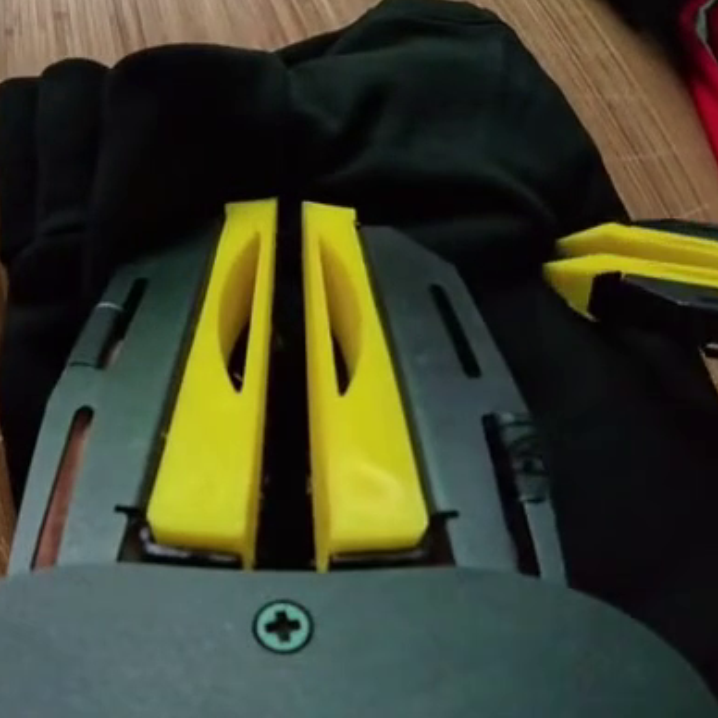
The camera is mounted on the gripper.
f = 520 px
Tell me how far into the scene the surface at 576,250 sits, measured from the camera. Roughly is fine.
Looks like 0.24 m.
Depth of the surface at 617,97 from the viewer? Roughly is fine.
Depth: 0.49 m.
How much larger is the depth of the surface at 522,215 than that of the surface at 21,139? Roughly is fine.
About 0.08 m further away.
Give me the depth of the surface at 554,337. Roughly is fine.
It's roughly 0.23 m from the lens.
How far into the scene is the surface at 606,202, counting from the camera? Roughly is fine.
Depth: 0.28 m.
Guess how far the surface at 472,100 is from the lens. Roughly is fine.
Roughly 0.24 m from the viewpoint.
